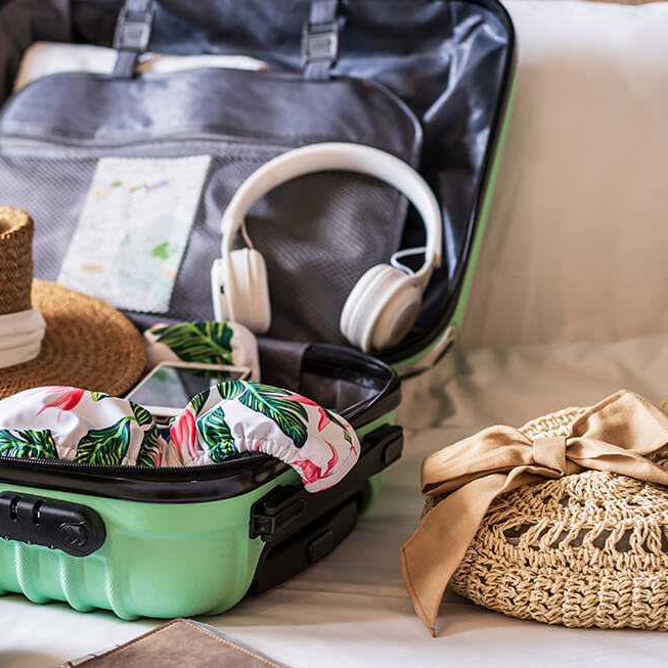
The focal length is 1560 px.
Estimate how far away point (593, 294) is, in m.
1.304
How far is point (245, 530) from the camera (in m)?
0.931
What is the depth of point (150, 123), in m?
1.314
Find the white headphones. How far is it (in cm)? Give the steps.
Location: (377, 284)
Edge pixels: (221, 248), (441, 248)
Apparent size = 441 - 221 = 220 px
Real size ≈ 16.6 cm
Distance from the camera = focal length × real size / apparent size = 1560 × 16.6 / 220 = 117.7 cm
